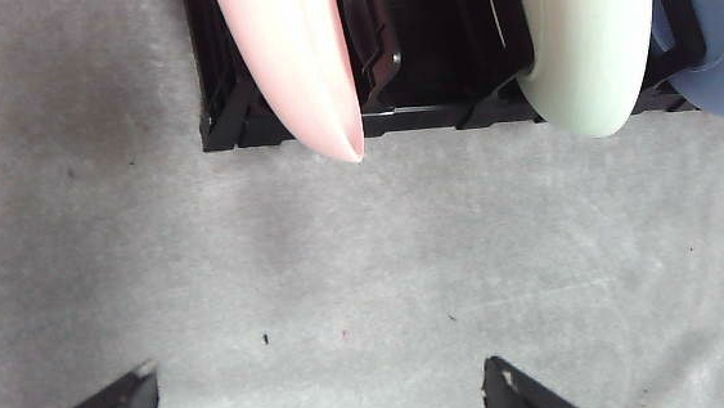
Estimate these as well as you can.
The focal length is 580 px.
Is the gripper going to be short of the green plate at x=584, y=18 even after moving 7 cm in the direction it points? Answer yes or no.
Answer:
Yes.
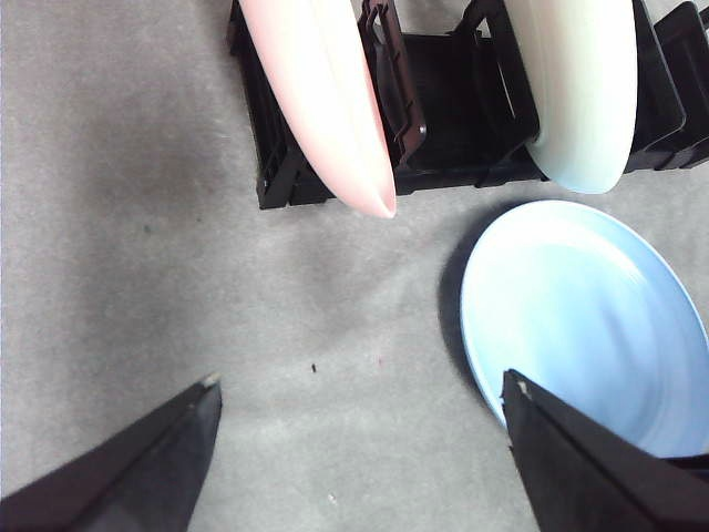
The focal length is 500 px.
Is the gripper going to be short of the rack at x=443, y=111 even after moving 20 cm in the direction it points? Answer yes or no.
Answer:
Yes.
